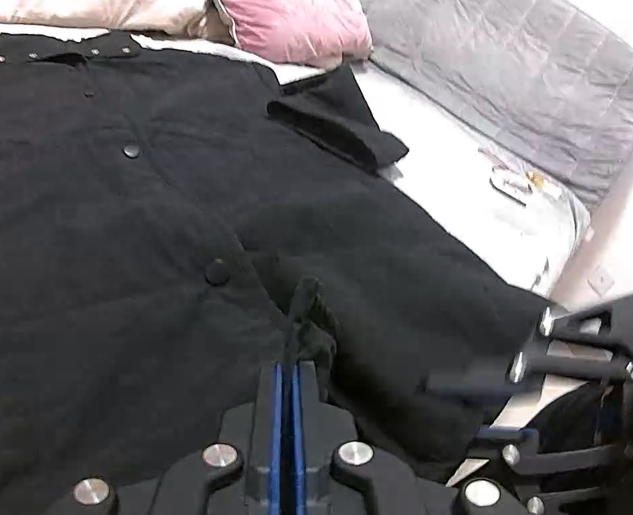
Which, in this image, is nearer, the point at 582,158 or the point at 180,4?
the point at 180,4

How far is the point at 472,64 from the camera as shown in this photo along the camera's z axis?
1.27m

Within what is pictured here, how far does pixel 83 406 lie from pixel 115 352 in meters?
0.03

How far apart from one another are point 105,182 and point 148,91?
22.1 centimetres

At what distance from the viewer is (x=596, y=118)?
3.498 feet

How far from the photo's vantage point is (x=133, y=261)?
213 millimetres

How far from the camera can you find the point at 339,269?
0.969 feet

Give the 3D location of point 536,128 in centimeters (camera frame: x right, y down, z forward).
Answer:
(74.2, -43.6, 118.9)

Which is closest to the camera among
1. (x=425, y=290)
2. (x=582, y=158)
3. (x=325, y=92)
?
(x=425, y=290)

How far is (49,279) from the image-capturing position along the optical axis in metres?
0.19

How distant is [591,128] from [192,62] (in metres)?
1.23

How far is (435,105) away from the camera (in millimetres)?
1349

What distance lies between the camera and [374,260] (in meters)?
0.32

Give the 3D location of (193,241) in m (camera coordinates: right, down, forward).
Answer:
(-0.074, -0.010, 0.239)

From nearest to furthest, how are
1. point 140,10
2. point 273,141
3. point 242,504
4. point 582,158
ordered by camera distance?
1. point 242,504
2. point 273,141
3. point 140,10
4. point 582,158

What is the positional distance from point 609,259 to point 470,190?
102.3cm

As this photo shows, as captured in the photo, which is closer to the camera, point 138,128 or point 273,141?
point 138,128

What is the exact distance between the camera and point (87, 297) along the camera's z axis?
0.19 metres

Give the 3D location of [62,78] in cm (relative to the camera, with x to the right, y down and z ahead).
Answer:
(-29.3, -21.6, 38.1)

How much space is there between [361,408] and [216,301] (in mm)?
101

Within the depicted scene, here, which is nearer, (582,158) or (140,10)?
(140,10)

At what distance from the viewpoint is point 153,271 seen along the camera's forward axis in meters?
0.21

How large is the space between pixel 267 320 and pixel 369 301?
0.276 feet
